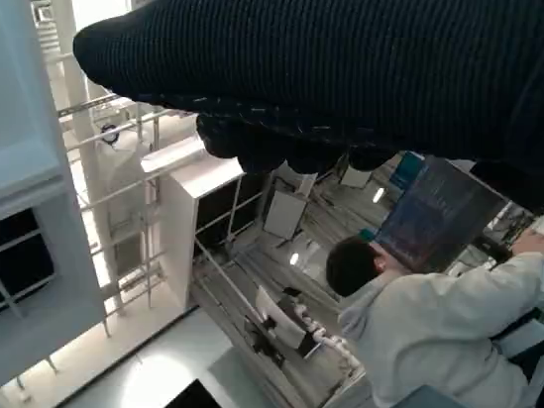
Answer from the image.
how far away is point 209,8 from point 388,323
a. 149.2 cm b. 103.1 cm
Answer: b
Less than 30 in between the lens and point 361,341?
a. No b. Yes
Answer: a
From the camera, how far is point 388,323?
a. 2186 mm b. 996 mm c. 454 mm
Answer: b
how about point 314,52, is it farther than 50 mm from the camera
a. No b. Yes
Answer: b
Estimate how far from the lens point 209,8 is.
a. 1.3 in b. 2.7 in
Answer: b
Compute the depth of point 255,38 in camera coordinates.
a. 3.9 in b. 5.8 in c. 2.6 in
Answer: c
